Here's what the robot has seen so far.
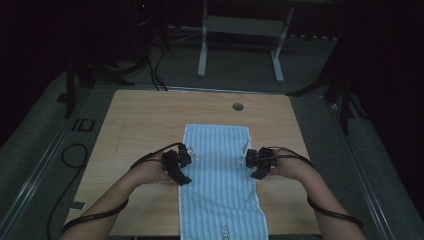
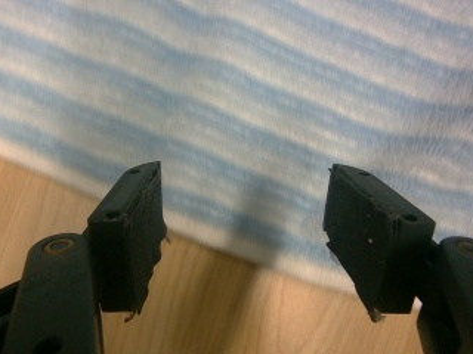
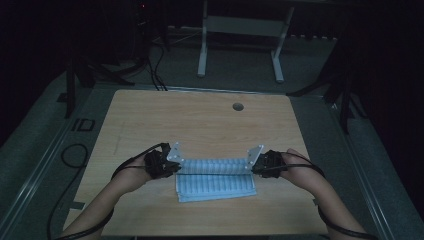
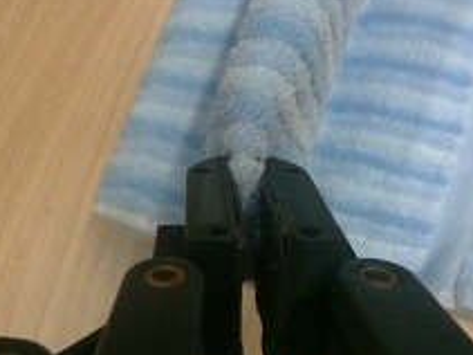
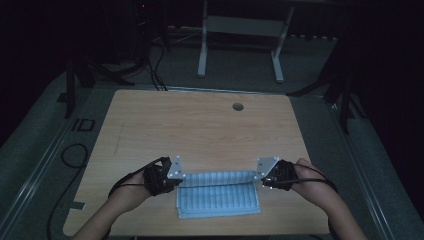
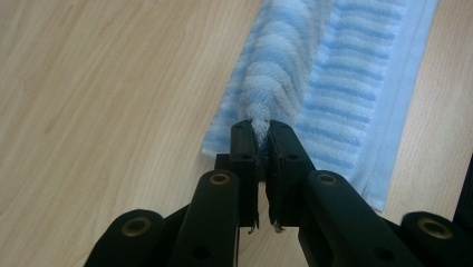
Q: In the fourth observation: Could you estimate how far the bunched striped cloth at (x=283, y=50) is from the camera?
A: Its depth is about 152 mm.
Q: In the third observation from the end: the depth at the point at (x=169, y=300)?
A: I'd say 68 mm.
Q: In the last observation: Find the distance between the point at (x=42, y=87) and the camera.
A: Looks like 264 mm.
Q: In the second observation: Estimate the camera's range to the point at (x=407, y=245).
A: Roughly 73 mm.
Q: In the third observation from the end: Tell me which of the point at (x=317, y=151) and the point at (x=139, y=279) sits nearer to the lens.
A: It looks like the point at (x=139, y=279) is nearer.
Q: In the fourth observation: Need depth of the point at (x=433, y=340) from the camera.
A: 62 mm.
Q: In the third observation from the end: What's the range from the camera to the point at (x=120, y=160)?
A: It's roughly 199 mm from the lens.
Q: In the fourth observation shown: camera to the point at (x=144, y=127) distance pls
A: It's roughly 202 mm from the lens.
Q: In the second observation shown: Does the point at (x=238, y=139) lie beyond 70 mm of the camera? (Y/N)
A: Y
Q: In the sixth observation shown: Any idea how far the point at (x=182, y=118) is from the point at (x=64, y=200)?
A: It's about 139 mm.
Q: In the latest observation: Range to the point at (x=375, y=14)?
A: Depth: 190 mm.
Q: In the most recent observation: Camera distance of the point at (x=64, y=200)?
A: I'd estimate 228 mm.
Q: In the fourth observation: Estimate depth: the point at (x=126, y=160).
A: Roughly 199 mm.
